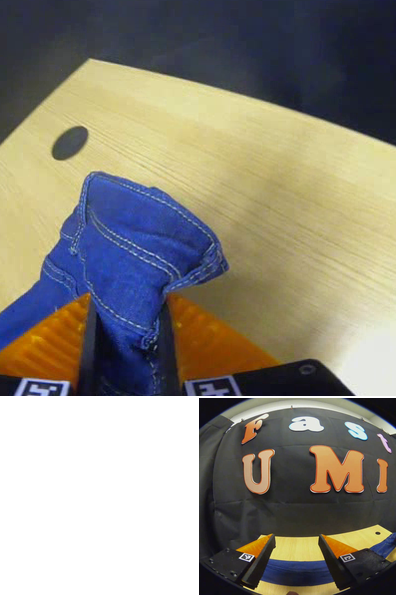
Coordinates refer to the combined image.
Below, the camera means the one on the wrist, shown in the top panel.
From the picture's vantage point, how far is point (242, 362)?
0.296ft

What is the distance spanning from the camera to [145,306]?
0.122 m

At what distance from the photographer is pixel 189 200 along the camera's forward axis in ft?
0.830

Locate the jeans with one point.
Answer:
(128, 242)

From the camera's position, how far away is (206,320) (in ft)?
0.395

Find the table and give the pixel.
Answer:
(330, 191)

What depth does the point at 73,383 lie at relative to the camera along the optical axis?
2.79 inches

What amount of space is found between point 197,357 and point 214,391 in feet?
0.080

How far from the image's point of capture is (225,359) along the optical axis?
3.63 inches

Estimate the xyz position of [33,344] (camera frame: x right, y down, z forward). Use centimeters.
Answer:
(-5.6, 6.5, 8.8)

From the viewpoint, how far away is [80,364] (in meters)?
0.082

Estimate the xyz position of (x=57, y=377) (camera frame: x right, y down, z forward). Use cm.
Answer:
(-3.9, 6.8, 7.2)

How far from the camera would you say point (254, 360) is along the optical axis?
9.1 centimetres
